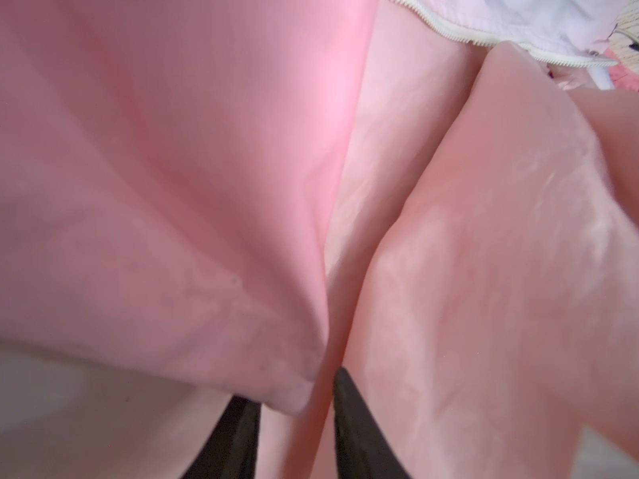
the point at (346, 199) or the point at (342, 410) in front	point at (342, 410)
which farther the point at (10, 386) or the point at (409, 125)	point at (409, 125)
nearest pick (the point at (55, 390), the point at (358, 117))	point at (55, 390)
